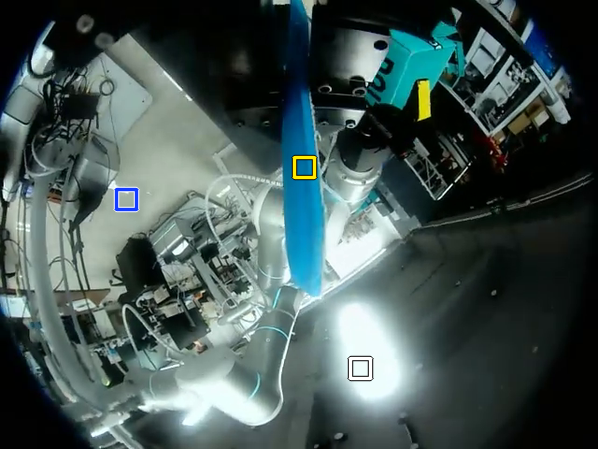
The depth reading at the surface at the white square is 1.9 meters.
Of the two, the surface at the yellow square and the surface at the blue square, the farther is the surface at the blue square.
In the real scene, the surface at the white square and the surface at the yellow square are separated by 2.8 meters, point to point.
